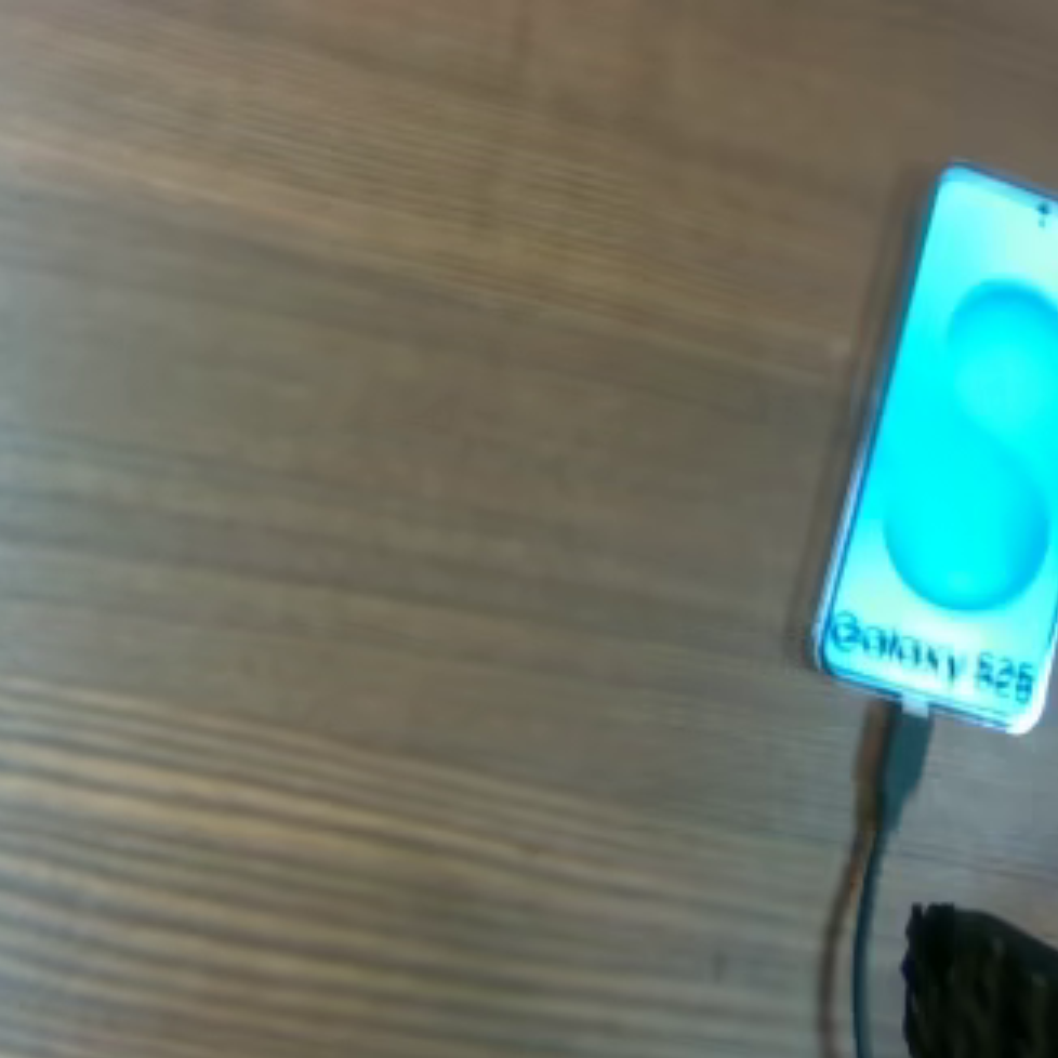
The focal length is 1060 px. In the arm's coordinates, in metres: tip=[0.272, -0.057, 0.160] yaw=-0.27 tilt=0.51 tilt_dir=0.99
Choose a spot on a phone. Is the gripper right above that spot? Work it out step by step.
Phone: at (981, 455)
Where the gripper would land: (312, 737)
Offset right in the picture ~ 0.186 m
Offset up in the picture ~ 0.079 m
Picture right, in the arm's axes = (cos(yaw), sin(yaw)) = (cos(-0.27), sin(-0.27)) = (0.964, -0.267)
Picture up, in the arm's axes = (-sin(yaw), cos(yaw)) = (0.267, 0.964)
Move = offset right * picture right + offset up * picture up = 0.186 * (0.964, -0.267) + 0.079 * (0.267, 0.964) = (0.200, 0.026) m
Target = tip + move = (0.272, -0.057) + (0.200, 0.026) = (0.472, -0.031) m
Length of the move = sqrt(0.200**2 + 0.026**2) = 0.202 m
Lined up (within 0.02 m)? 0.202 >= 0.02, so no
